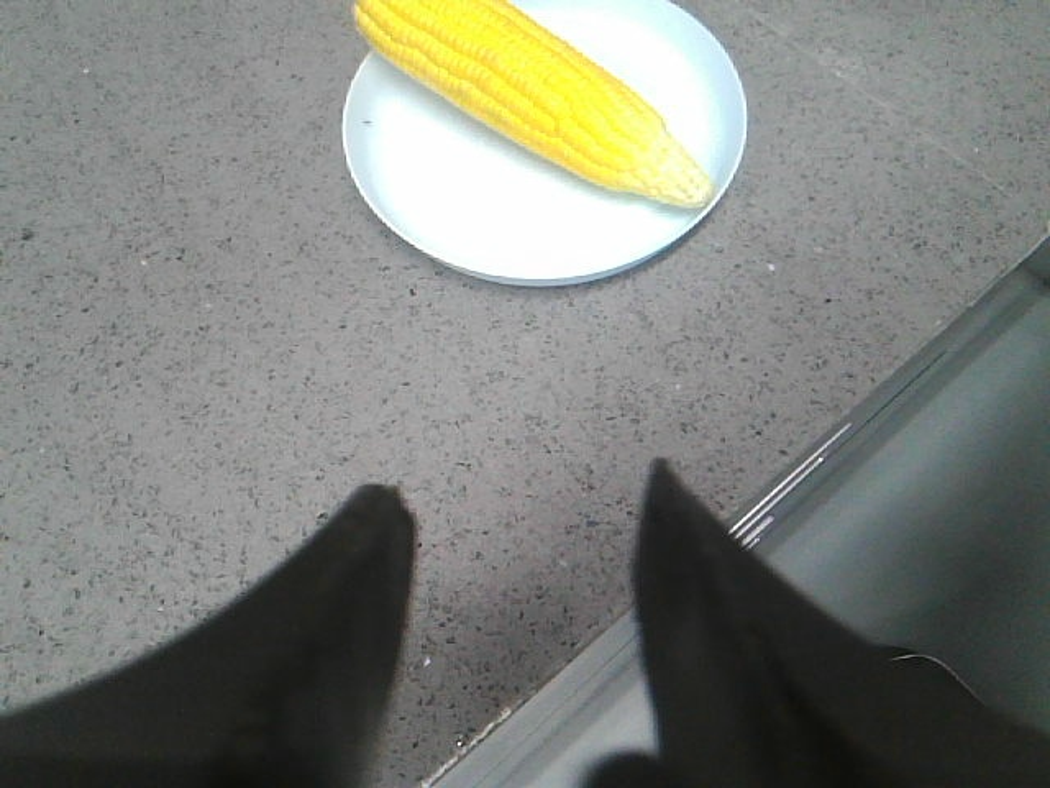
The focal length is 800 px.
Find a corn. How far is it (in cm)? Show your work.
Location: (501, 66)
Opposite edges: (510, 137), (570, 45)
Size in pixels = √((570 - 510)² + (137 - 45)²) = 110 px
Physical size ≈ 4.6 cm
Distance = focal length × physical size / size in pixels = 800 × 4.6 / 110 = 33.5 cm
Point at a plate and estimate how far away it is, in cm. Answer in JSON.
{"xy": [476, 201], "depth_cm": 36.5}
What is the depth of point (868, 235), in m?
0.35
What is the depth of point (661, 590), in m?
0.11
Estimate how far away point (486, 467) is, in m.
0.31
